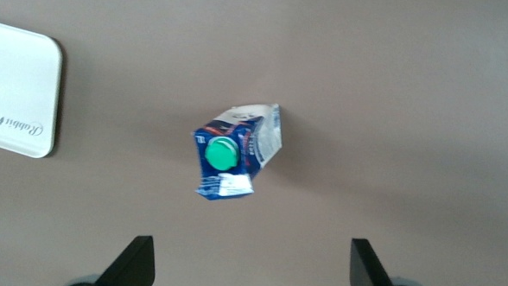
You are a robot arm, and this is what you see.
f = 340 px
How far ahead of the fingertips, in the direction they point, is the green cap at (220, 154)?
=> Estimated 7.2 in.
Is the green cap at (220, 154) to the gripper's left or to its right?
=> That's left.
